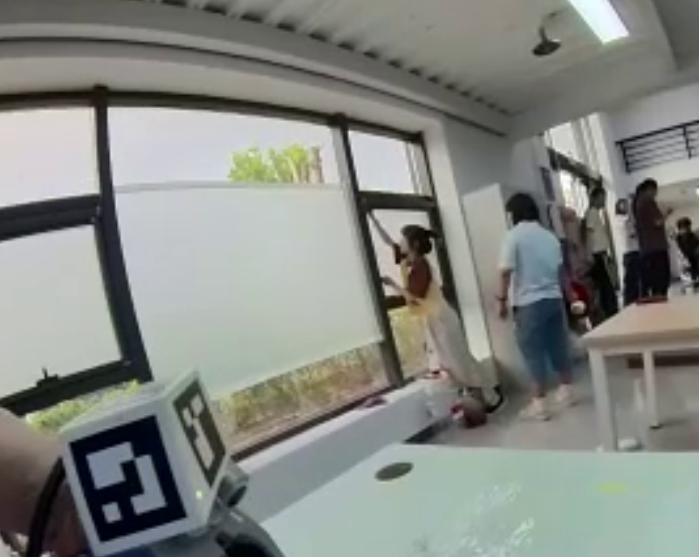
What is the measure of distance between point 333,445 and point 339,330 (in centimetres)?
86.7

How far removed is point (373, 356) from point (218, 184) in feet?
5.352

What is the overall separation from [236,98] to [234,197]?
2.340 feet

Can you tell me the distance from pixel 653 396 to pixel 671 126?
13.057 ft

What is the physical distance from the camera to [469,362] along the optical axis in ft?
9.313

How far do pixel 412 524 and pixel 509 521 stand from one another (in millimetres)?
113

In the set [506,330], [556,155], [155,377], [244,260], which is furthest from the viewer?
[556,155]

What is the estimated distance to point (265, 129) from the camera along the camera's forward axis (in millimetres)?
2944

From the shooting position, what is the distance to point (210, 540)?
8.34 inches

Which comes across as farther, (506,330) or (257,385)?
(506,330)

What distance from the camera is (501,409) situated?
113.49 inches

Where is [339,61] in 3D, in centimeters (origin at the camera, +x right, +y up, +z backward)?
(-13.7, 153.8, -281.9)

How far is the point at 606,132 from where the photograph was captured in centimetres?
443.5

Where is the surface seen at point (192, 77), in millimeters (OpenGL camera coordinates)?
(-982, 1214, -2422)

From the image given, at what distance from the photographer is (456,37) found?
284.7cm

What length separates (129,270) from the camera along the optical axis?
7.213 ft

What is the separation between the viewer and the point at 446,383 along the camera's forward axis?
2.734 m

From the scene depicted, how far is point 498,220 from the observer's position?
3.240 meters

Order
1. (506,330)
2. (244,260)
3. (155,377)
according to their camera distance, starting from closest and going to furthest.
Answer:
(155,377) → (244,260) → (506,330)

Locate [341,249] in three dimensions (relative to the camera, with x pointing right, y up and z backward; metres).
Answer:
(-0.061, 0.216, -3.082)

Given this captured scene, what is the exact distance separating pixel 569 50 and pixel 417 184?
183.1 centimetres

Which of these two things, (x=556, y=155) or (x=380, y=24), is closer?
(x=380, y=24)

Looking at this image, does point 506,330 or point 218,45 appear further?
point 506,330
